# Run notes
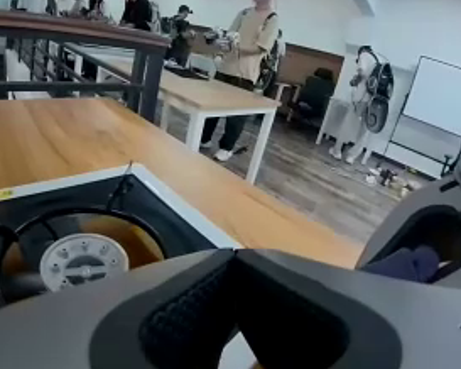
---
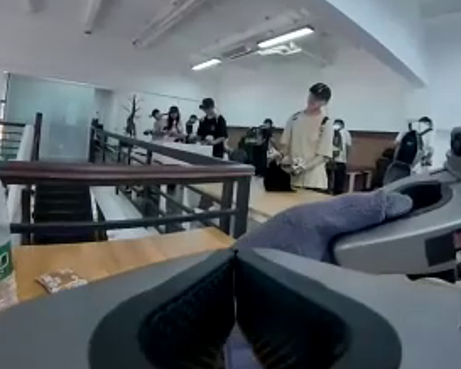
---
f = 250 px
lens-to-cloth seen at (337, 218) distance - 16 cm
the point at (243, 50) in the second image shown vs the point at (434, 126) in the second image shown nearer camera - The point at (434, 126) in the second image shown
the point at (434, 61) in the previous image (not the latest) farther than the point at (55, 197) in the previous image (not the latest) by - 242 cm
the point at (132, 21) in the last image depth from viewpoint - 428 cm
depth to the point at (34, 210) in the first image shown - 20 cm
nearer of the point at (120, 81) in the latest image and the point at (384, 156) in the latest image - The point at (384, 156) in the latest image
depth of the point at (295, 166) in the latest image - 213 cm
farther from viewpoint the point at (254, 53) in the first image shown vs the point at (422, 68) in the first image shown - The point at (422, 68) in the first image shown
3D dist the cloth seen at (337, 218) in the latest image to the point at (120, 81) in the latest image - 594 cm
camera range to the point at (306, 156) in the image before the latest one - 315 cm
